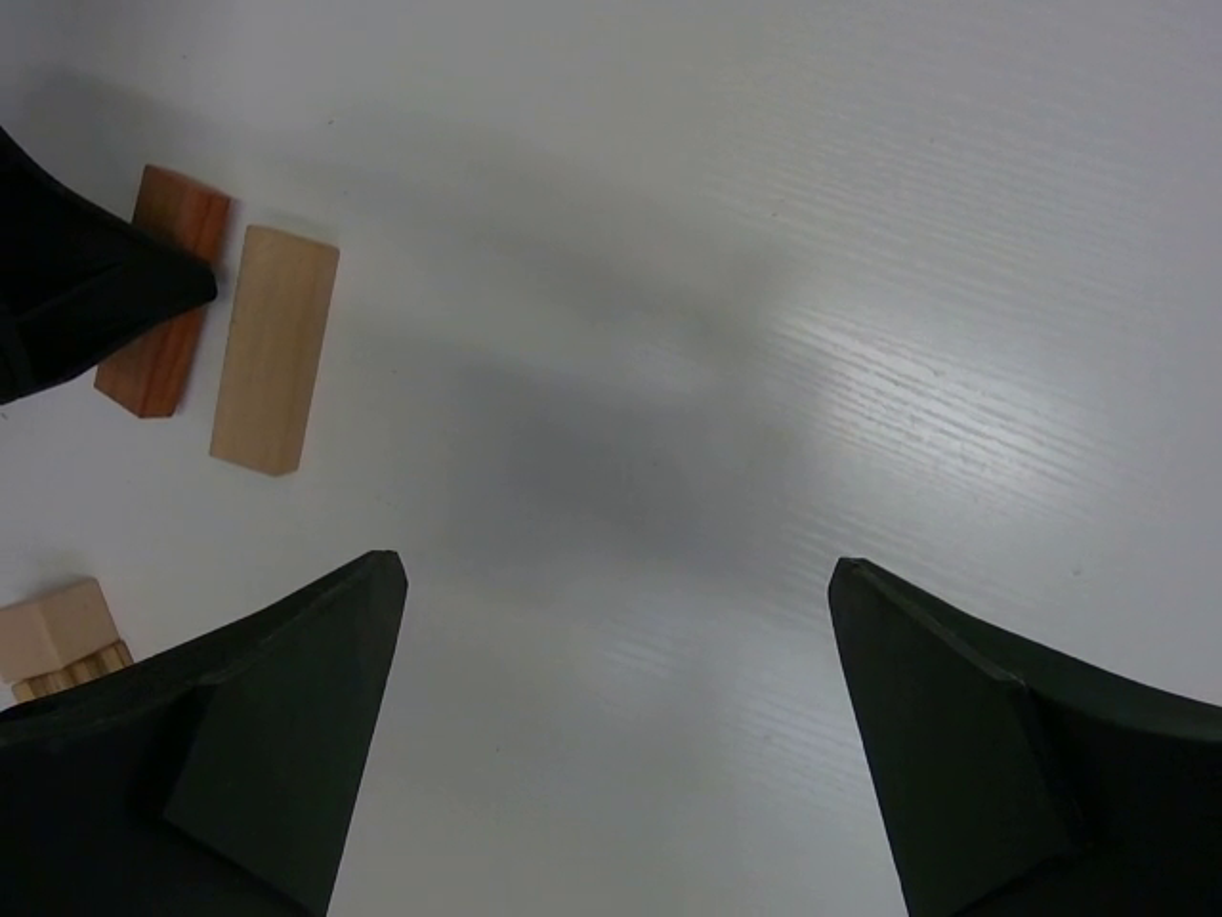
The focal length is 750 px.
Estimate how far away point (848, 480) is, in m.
0.27
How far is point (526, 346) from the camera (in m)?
0.28
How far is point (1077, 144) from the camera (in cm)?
23.9
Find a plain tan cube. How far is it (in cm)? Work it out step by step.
Location: (58, 629)
Edge pixels: (39, 596), (63, 666)
Apparent size = sqrt((63 - 39)^2 + (666 - 596)^2) = 74 px
Real size ≈ 3.0 cm
Depth = focal length * real size / apparent size = 750 * 3.0 / 74 = 30.4 cm
